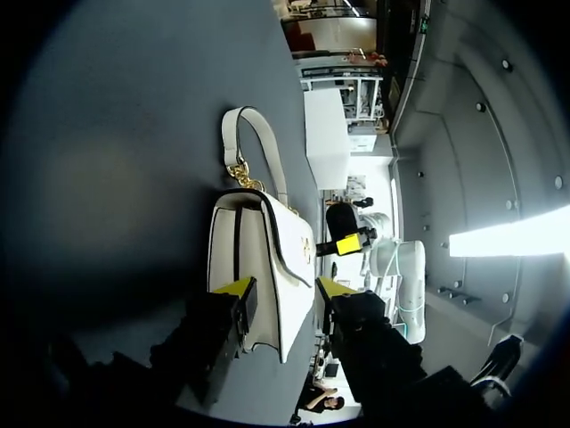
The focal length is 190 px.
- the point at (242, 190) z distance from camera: 14 cm
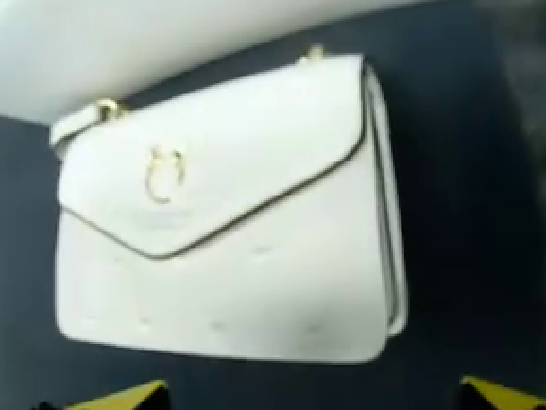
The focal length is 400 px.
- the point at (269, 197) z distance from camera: 16 cm
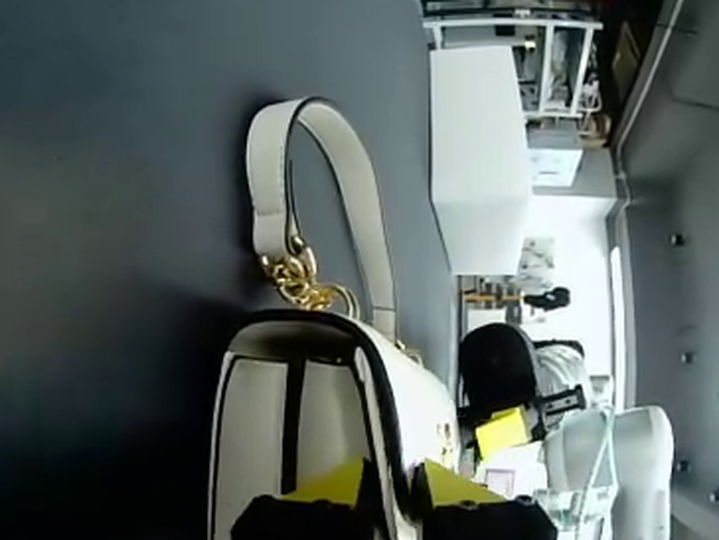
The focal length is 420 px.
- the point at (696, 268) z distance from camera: 322 cm
